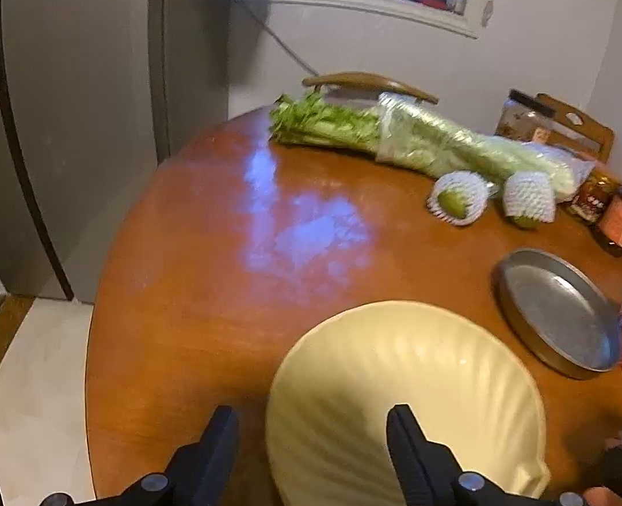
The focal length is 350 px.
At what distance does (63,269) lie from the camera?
1018 millimetres

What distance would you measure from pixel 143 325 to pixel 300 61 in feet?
4.254

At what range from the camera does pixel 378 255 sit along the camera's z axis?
0.284 m

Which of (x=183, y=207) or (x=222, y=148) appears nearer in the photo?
(x=183, y=207)

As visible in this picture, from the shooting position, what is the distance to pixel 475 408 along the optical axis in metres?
0.175

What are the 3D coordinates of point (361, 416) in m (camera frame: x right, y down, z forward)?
(0.026, 0.081, 0.163)

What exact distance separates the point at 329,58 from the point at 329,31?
114 mm

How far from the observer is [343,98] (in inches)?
50.95

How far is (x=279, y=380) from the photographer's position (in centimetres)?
15.4

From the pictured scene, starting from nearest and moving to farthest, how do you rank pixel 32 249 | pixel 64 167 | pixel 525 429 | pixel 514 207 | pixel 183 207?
pixel 525 429
pixel 183 207
pixel 514 207
pixel 64 167
pixel 32 249

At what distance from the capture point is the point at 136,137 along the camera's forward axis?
2.421 feet

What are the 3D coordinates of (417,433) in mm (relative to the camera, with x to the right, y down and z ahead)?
(32, 52, 91)

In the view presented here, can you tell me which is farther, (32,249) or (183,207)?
(32,249)

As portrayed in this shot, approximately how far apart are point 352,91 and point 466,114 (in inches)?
18.88

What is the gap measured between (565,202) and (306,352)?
50.8cm

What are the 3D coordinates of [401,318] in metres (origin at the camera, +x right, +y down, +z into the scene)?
(0.052, 0.037, 0.197)

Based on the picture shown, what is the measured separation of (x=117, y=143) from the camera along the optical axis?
0.746 meters

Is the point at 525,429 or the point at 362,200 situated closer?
the point at 525,429

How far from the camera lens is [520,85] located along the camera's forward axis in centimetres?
118.3

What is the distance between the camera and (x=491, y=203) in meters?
0.403

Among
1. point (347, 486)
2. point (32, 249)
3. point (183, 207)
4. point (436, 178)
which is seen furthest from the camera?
point (32, 249)

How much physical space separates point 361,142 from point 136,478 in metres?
0.396

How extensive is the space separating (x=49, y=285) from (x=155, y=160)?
2.458 ft
